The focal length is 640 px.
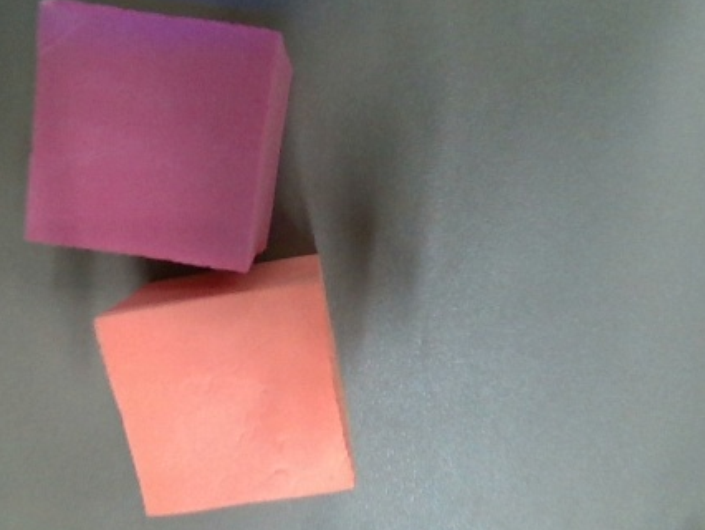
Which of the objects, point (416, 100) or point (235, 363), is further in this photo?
point (416, 100)

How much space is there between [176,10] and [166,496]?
15.2 cm

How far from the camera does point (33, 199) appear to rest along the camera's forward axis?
158 millimetres

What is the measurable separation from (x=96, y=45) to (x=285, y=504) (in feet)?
0.56

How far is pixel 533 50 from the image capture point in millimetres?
219

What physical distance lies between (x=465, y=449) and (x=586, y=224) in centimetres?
9.0

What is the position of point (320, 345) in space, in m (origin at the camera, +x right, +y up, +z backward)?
(-0.009, -0.021, -0.168)

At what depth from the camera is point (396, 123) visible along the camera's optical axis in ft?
0.72

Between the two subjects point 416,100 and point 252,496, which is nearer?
point 252,496

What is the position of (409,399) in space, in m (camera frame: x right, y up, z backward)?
(0.020, -0.049, -0.232)

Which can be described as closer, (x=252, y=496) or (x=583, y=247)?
(x=252, y=496)

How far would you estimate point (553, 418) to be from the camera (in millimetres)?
236

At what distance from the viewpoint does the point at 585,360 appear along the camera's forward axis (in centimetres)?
23.4

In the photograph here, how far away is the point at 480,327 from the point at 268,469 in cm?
9.5

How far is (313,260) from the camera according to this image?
0.676 feet

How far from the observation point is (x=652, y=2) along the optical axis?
21.9 cm

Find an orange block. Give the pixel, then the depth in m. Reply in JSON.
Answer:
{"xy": [230, 388], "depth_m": 0.167}

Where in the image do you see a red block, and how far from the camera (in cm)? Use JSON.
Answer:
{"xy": [154, 138], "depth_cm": 15.7}

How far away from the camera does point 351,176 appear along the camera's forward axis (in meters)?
0.22
